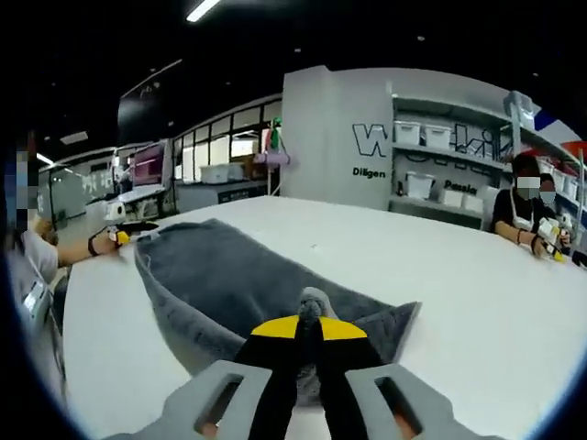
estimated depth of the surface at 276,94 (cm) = 334.5
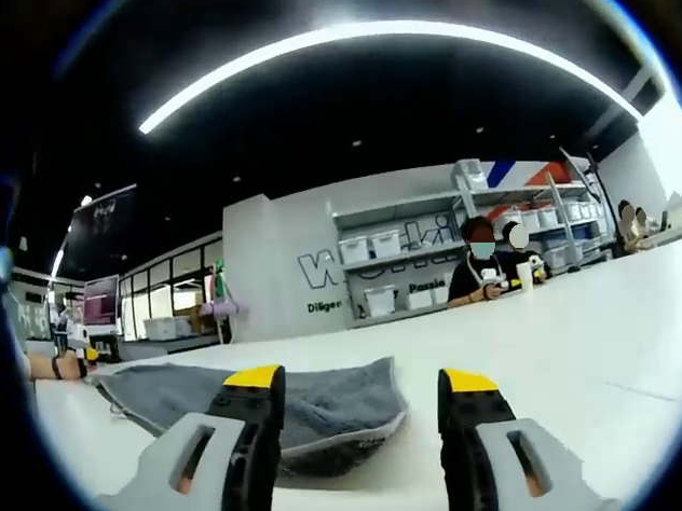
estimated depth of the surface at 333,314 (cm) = 281.1
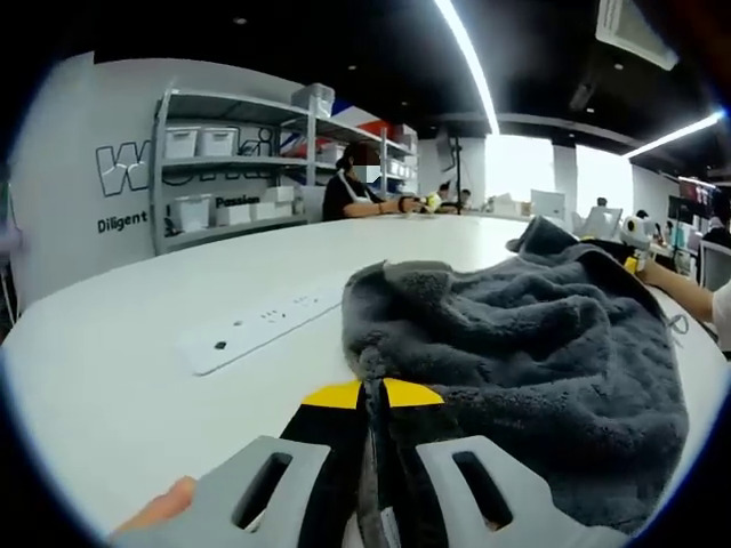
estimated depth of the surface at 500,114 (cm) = 395.9
